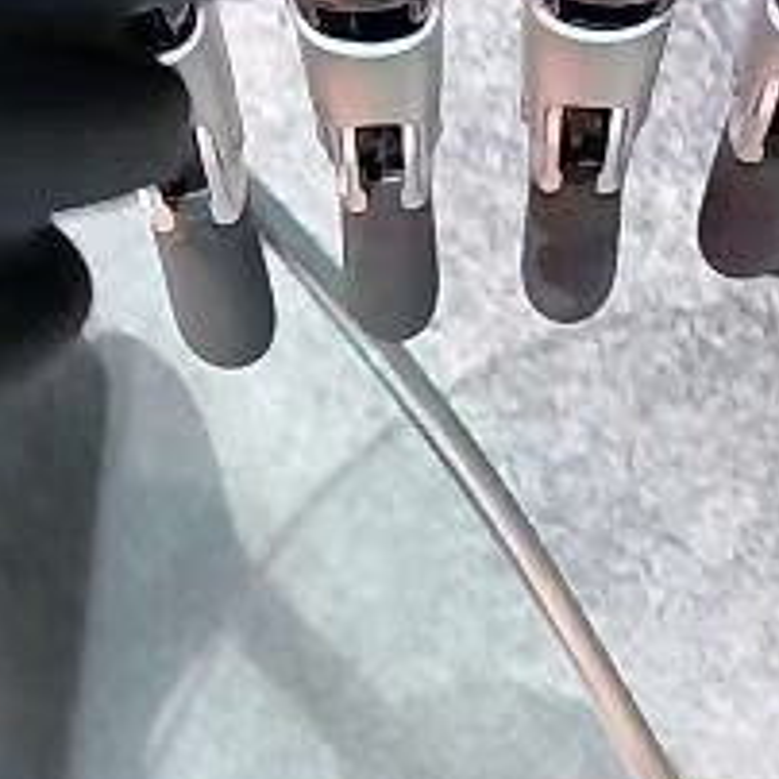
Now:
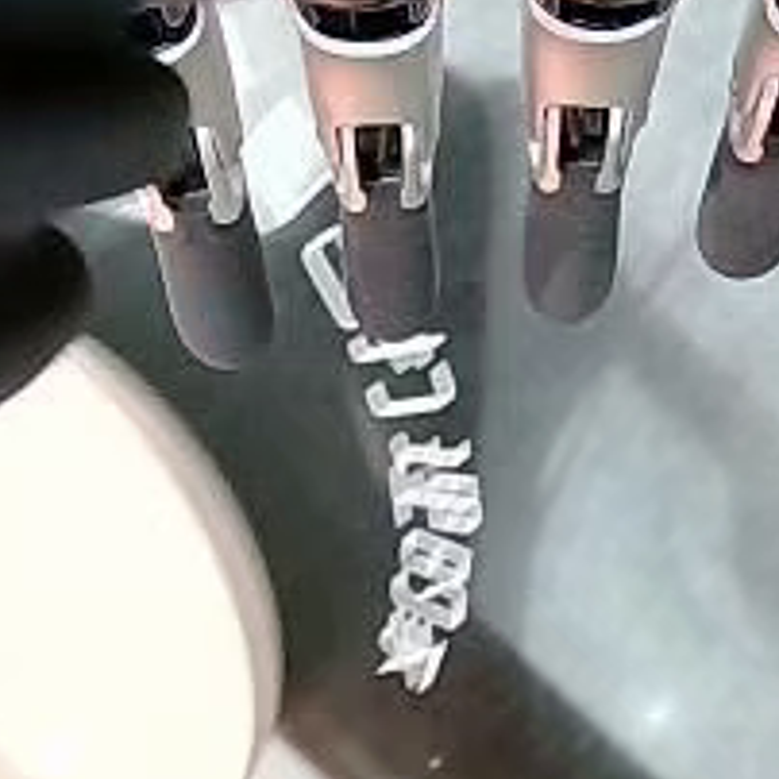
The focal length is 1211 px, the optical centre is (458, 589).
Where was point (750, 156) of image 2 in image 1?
on the gripper
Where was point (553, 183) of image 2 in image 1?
on the gripper
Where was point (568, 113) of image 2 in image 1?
on the gripper
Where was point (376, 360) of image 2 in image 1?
out of view
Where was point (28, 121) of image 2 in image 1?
on the gripper
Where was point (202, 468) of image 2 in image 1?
out of view
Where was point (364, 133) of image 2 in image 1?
on the gripper
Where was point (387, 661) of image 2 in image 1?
out of view
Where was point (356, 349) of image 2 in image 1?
out of view
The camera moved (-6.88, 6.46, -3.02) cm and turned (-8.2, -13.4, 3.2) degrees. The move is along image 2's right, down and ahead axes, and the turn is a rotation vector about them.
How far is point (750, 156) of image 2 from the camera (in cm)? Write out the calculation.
Same point in image 1: it moves with the camera, so can't triangulate
Depth ~ 13.4 cm
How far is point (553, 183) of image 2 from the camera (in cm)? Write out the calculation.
Same point in image 1: it moves with the camera, so can't triangulate
Depth ~ 14.2 cm
